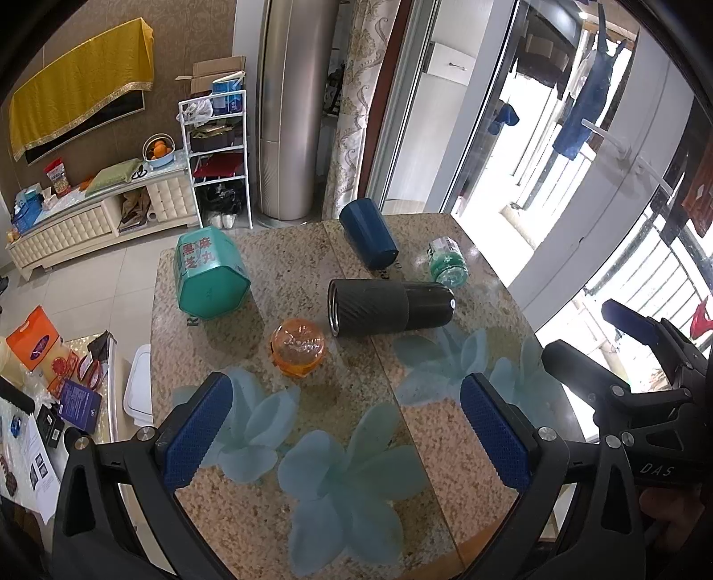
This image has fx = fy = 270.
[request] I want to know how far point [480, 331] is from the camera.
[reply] 17.1 in
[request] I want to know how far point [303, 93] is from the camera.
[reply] 41.0 in
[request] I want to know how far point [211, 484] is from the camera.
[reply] 9.3 in
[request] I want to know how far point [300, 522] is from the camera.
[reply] 9.1 in
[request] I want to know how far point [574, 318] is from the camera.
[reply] 63.2 in
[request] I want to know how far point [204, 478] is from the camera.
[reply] 9.4 in
